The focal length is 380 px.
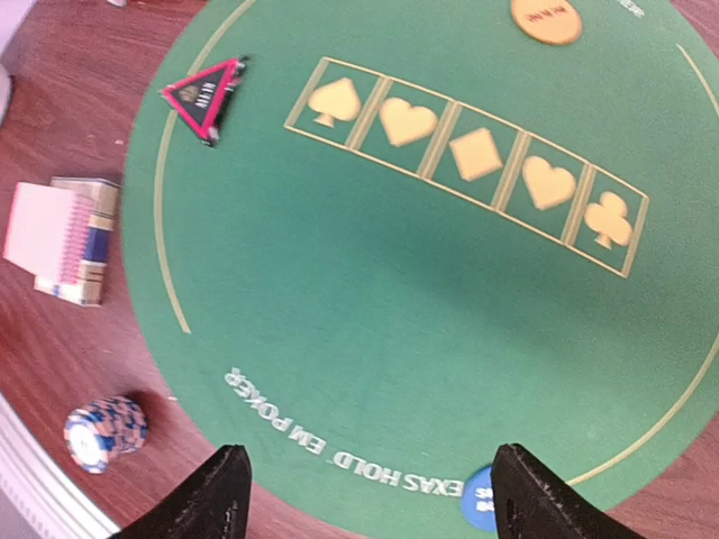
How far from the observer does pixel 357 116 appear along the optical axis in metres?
0.22

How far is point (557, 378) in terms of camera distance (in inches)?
7.54

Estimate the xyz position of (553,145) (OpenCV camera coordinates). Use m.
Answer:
(0.112, -0.072, 0.200)

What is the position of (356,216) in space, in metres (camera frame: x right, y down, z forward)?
(-0.005, -0.028, 0.212)

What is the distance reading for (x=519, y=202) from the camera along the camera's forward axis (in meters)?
0.20

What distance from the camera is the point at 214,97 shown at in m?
0.22

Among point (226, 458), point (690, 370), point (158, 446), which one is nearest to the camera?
point (226, 458)

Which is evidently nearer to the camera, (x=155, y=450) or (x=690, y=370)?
(x=690, y=370)

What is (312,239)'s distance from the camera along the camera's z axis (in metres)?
0.21

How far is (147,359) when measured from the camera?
0.23 m

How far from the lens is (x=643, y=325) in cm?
18.6

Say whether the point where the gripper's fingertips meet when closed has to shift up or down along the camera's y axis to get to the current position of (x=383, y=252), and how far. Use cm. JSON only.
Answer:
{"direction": "up", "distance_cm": 6.3}

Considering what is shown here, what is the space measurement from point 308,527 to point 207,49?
341 millimetres

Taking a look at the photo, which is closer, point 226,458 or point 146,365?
point 226,458

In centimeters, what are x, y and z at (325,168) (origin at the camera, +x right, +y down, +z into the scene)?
(-2.3, -5.7, 21.7)

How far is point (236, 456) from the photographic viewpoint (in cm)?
8.9

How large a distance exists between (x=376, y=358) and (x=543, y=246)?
0.11m

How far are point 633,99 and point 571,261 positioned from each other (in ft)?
0.41

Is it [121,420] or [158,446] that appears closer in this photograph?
[121,420]

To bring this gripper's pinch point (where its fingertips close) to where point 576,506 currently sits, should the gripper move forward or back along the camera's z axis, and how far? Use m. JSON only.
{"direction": "back", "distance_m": 0.034}

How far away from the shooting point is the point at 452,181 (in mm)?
207

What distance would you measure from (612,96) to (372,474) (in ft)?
0.93

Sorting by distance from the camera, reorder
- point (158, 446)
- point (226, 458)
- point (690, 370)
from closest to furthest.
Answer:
point (226, 458), point (690, 370), point (158, 446)

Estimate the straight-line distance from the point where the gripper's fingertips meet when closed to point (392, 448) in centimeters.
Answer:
12.0

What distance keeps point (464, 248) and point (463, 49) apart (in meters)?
0.13

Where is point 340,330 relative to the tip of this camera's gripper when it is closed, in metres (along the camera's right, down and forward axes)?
(-0.015, -0.019, 0.117)

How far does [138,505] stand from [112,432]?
91 millimetres
